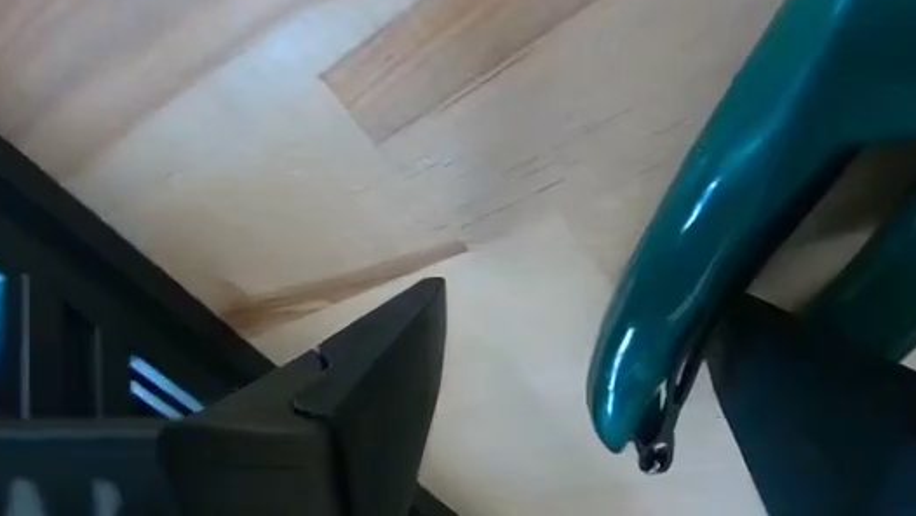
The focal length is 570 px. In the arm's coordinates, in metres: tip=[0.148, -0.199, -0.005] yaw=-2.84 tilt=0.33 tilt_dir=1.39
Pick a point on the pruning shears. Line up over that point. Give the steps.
Pruning shears: at (727, 185)
Going straight down, the gripper lands at: (572, 304)
Offset right in the image: about 0.018 m
Offset up in the image: about 0.044 m
Image right, in the arm's axes = (cos(yaw), sin(yaw)) = (cos(-2.84), sin(-2.84)) = (-0.955, -0.297)
Image up, in the arm's axes = (-sin(yaw), cos(yaw)) = (0.297, -0.955)
Move = offset right * image right + offset up * image up = 0.018 * (-0.955, -0.297) + 0.044 * (0.297, -0.955) = (-0.004, -0.047) m
New position = tip + move = (0.148, -0.199) + (-0.004, -0.047) = (0.144, -0.246) m
Length of the move = sqrt((-0.004)^2 + (-0.047)^2) = 0.047 m
Already lined up (within 0.02 m)? 0.047 >= 0.02, so no
